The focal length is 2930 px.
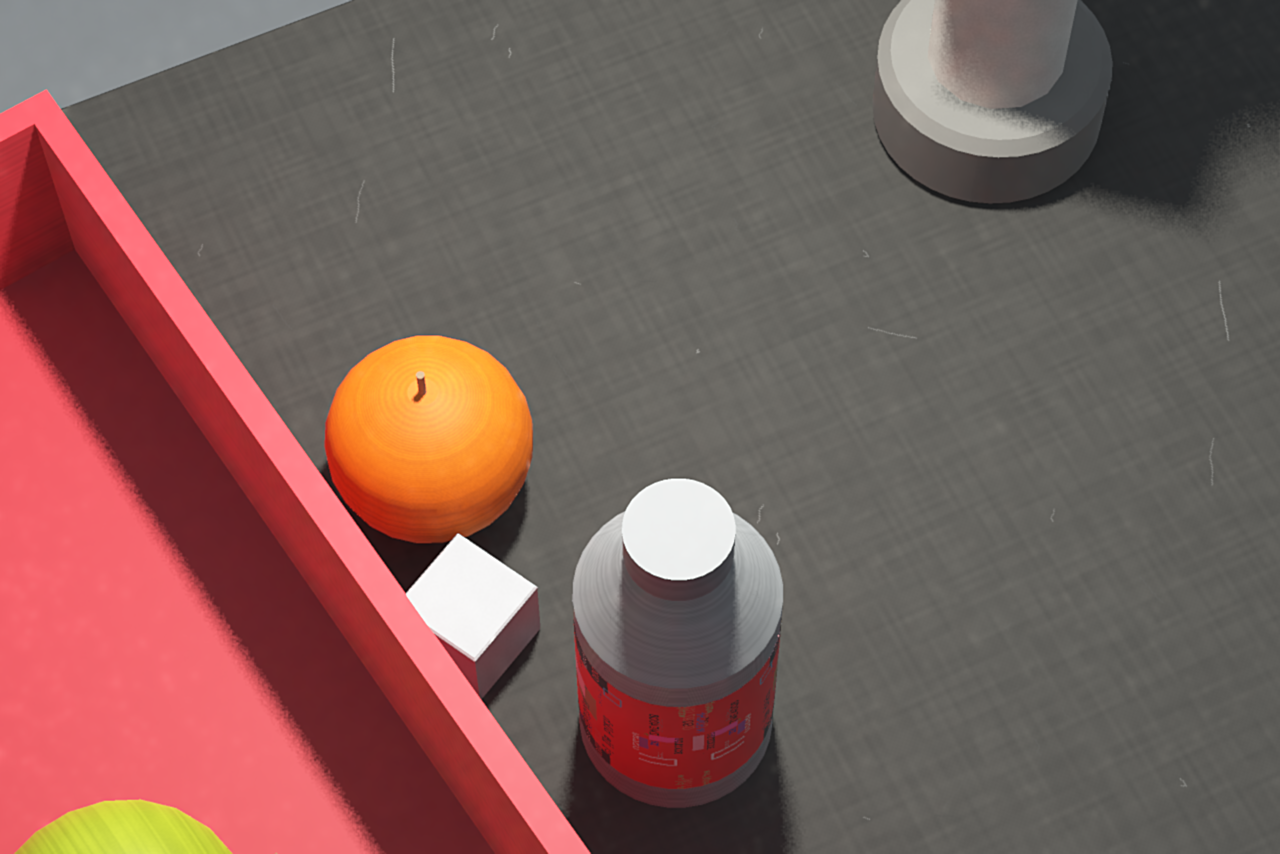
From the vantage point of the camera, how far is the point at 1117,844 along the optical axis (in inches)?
34.02

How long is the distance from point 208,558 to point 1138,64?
358mm

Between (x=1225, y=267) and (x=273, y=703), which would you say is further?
(x=1225, y=267)

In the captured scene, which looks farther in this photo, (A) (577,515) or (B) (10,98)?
(B) (10,98)

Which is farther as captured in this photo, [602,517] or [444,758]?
[602,517]

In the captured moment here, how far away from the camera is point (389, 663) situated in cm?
84.8

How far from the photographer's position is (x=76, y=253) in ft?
3.156

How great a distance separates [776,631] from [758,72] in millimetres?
262

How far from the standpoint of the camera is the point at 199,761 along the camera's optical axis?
0.875 m

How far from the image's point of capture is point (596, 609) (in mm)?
797

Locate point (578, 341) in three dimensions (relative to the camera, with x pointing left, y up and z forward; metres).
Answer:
(0.020, 0.028, 0.948)

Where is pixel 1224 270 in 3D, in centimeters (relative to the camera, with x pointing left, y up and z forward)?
(-19.1, 5.1, 96.0)

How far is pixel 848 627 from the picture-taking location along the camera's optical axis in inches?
35.38

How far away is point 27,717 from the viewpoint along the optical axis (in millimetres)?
882

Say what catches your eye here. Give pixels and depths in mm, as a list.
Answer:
- block (477, 611): 869 mm

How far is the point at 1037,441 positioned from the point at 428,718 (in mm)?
222

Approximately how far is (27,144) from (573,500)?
7.95 inches

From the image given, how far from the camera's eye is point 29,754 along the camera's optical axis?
0.876 m
